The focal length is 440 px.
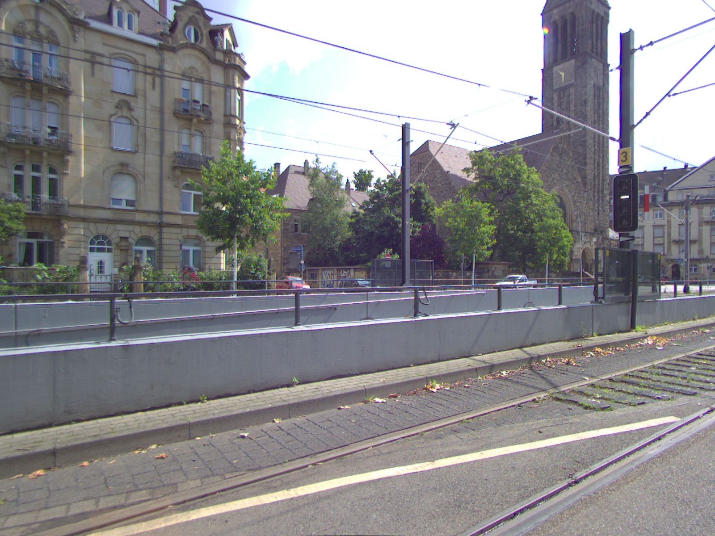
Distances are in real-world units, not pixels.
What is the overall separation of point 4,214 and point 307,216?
31.4 meters

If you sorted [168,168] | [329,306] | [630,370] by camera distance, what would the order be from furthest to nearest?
1. [168,168]
2. [329,306]
3. [630,370]

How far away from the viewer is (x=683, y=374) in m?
6.34

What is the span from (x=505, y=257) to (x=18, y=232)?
128 ft

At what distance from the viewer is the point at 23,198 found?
24987 millimetres

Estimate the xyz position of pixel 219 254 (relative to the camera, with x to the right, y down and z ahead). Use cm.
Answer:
(-994, -90, 3175)

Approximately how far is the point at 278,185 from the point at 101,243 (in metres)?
32.7

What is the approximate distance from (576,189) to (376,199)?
33.8 meters

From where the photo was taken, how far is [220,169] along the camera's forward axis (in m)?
22.0

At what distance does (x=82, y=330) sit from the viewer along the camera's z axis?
10.7m

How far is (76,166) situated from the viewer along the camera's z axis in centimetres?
2662

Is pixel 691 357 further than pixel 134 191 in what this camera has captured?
No

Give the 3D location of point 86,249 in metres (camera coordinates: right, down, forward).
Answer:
(-16.71, -1.10, 27.14)

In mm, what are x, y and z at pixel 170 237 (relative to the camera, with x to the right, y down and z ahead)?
(-12643, -1976, 29683)

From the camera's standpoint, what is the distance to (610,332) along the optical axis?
31.4 ft

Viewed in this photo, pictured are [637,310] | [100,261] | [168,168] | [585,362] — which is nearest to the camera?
[585,362]

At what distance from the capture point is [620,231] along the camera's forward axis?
10604 millimetres

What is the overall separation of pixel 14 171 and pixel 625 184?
29.9 meters

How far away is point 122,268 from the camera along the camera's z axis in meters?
28.1

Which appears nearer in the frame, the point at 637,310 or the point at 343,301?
the point at 637,310

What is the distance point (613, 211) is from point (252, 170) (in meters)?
17.6

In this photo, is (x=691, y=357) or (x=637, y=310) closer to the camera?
(x=691, y=357)

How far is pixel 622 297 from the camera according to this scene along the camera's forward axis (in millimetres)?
10315
